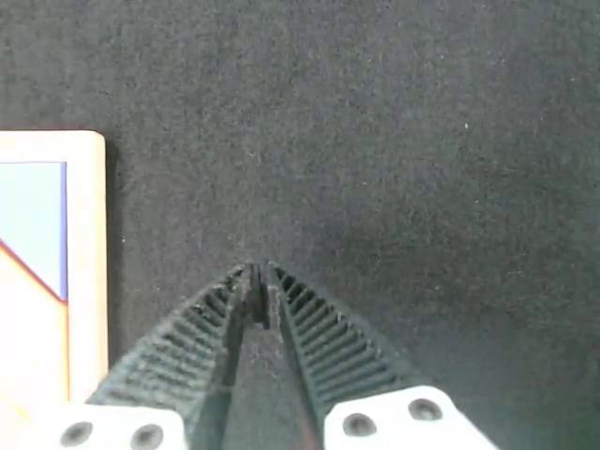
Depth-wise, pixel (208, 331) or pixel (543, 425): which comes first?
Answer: Pixel (208, 331), by the look of it.
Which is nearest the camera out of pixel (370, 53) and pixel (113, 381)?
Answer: That would be pixel (113, 381).
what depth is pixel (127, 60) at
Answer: The depth is 15.7 centimeters.
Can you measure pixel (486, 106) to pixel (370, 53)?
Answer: Looks like 4.6 centimeters.
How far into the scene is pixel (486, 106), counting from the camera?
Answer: About 15.5 centimeters from the camera.
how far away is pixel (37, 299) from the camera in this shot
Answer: It's 14.9 centimeters away.
